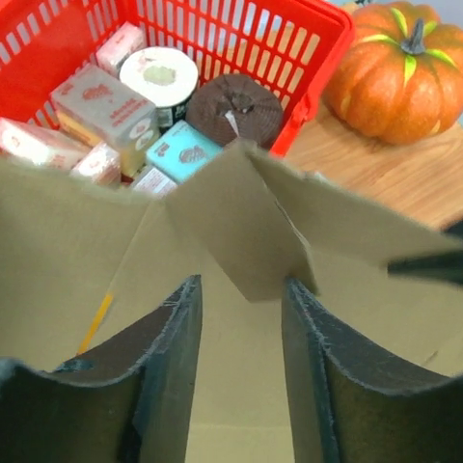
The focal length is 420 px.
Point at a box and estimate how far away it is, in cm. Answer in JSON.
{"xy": [105, 106], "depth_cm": 48.6}
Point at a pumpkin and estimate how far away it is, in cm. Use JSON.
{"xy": [400, 87], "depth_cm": 56.8}
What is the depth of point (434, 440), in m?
0.040
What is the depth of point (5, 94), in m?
0.441
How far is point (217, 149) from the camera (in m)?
0.509
